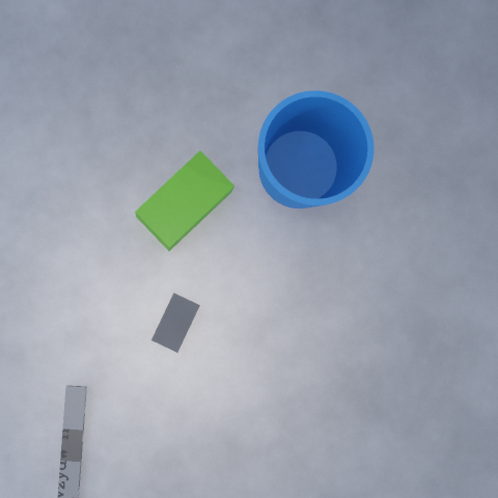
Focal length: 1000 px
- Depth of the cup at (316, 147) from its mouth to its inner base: 8 cm
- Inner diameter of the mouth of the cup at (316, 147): 7 cm
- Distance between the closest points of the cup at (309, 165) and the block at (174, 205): 2 cm
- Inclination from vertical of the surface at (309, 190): 90°
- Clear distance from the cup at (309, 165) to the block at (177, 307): 10 cm
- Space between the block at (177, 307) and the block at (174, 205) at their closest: 3 cm
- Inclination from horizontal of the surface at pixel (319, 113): 84°
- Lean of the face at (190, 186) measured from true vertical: 90°
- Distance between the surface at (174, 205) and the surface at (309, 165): 11 cm
